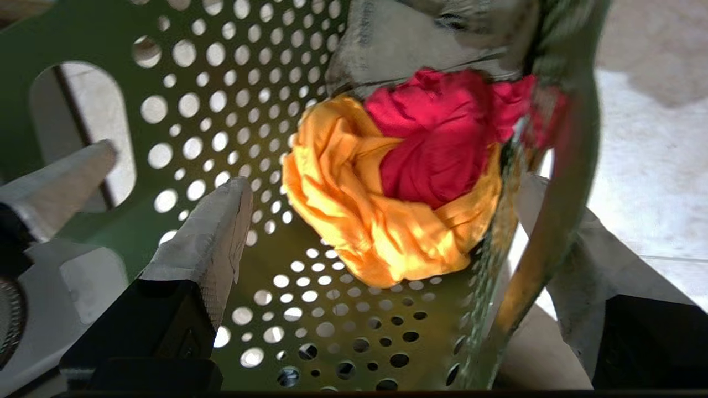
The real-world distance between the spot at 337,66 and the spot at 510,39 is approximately twenty centimetres.
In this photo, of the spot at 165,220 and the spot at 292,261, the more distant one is the spot at 292,261.
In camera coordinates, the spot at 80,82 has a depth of seventy-nine centimetres.
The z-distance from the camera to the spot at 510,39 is thirty-three centimetres.
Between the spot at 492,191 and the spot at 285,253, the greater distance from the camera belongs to the spot at 285,253.
